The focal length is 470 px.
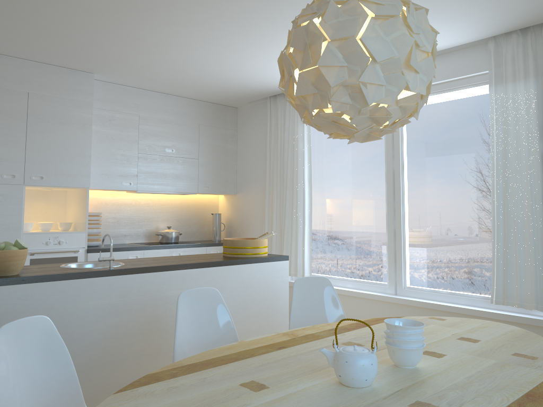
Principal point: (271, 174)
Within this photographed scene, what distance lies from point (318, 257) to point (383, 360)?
3324 mm

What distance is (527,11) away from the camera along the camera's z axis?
3257 mm

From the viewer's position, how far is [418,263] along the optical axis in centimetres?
427

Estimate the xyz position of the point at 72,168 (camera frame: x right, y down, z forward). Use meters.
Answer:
(-1.92, -0.05, 4.53)

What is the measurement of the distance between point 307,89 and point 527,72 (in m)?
2.58

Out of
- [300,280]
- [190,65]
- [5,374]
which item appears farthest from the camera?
[190,65]

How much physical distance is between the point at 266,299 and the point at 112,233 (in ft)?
8.01

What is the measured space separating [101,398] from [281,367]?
161 cm

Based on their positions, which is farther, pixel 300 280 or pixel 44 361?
pixel 300 280

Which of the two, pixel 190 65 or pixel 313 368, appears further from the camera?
pixel 190 65

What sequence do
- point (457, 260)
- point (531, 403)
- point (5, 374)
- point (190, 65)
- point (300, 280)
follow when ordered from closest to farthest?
point (531, 403), point (5, 374), point (300, 280), point (457, 260), point (190, 65)

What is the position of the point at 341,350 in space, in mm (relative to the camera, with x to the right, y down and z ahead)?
(238, 600, 1599)

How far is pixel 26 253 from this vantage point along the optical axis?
105 inches

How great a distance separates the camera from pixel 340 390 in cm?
151

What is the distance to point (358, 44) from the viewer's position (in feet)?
5.34

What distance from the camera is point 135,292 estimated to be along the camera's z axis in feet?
9.77

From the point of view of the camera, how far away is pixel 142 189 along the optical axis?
5230mm

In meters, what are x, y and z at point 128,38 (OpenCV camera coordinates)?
(-1.16, -1.09, 3.79)

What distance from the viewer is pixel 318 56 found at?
1.69m

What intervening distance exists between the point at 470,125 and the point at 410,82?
8.58ft

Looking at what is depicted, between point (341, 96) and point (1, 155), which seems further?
point (1, 155)

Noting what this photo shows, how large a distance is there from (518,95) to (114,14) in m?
3.05

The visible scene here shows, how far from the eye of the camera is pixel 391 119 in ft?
5.81
